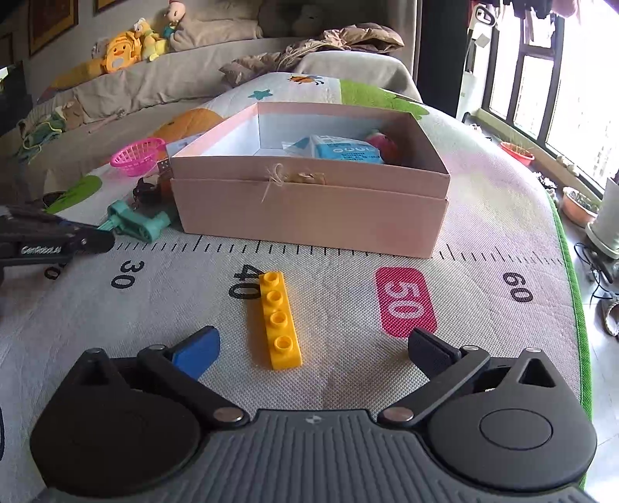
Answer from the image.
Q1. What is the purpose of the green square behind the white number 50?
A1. The square behind the 50 is pink, not green.

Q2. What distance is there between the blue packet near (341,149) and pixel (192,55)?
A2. 1.337m.

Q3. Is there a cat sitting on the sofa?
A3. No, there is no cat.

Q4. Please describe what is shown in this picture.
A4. A black gripper faces a yellow toy brick and an open pink box on a mat printed with ruler markings, with a sofa and a window in the background.

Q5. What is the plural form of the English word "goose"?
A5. Geese.

